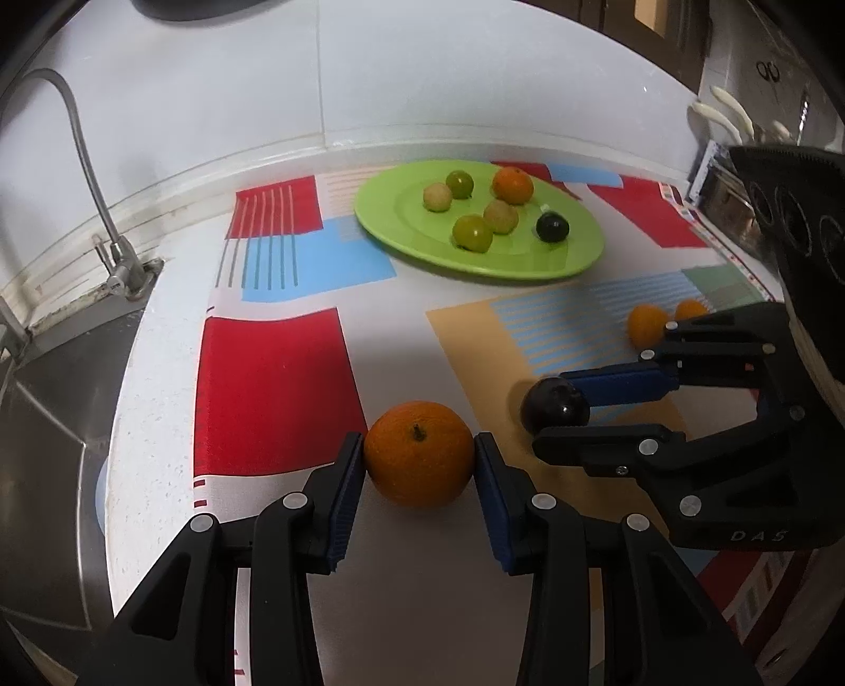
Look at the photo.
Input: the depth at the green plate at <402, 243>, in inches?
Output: approx. 8.0 in
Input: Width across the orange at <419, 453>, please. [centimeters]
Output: approx. 3.7 cm
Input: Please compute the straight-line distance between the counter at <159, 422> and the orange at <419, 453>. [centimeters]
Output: approx. 15.1 cm
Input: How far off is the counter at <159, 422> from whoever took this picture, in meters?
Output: approx. 0.136 m
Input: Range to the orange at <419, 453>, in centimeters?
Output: approx. 9.7 cm
